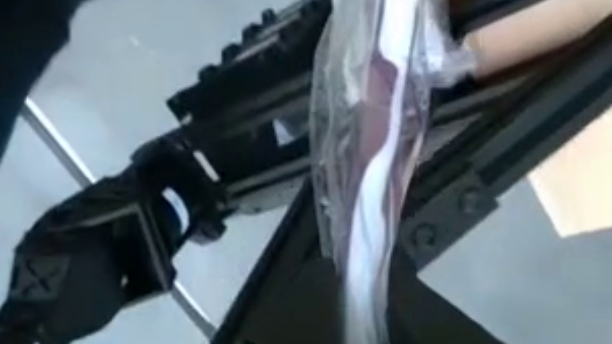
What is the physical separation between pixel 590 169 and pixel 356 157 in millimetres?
373

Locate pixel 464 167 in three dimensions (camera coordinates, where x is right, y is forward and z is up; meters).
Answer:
(0.052, 0.220, 0.001)

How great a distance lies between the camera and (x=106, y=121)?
1.83 metres

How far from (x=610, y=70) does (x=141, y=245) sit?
1.112 ft

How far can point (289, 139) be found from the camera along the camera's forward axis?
48.4 centimetres

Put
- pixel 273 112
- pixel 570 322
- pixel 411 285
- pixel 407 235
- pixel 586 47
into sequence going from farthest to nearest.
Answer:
1. pixel 570 322
2. pixel 273 112
3. pixel 586 47
4. pixel 407 235
5. pixel 411 285

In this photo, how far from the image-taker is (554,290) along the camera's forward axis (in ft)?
5.36

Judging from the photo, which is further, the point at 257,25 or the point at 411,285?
the point at 257,25

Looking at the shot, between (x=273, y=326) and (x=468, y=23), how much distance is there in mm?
348

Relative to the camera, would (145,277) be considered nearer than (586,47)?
No

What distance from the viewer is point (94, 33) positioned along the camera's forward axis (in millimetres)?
1649

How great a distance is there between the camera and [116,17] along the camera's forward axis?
5.233 feet

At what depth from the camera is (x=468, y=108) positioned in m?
0.41

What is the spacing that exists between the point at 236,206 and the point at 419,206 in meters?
0.34

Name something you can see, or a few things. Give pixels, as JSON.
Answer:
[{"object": "wrapped toothbrush", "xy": [371, 108]}]

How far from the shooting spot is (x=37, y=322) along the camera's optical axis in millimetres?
422

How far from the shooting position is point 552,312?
1676 millimetres

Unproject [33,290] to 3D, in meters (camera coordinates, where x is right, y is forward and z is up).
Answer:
(-0.179, 0.428, -0.077)
